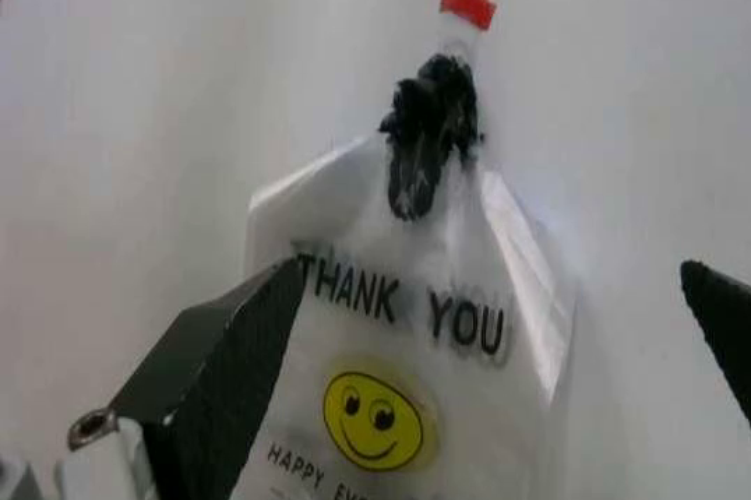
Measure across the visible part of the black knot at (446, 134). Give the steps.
Real size ≈ 8.9 cm
Endpoints: (386, 142), (480, 130)
Size in the image = sqrt((480 - 386)^2 + (142 - 130)^2) = 95 px
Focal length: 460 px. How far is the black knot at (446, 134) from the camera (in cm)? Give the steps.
Distance from the camera = focal length * real size / size in the image = 460 * 8.9 / 95 = 43.1 cm
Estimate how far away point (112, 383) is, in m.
0.596
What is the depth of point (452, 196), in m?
0.411
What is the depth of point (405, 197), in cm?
40.4
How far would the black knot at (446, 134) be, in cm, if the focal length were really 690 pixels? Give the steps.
Distance from the camera = focal length * real size / size in the image = 690 * 8.9 / 95 = 64.6 cm
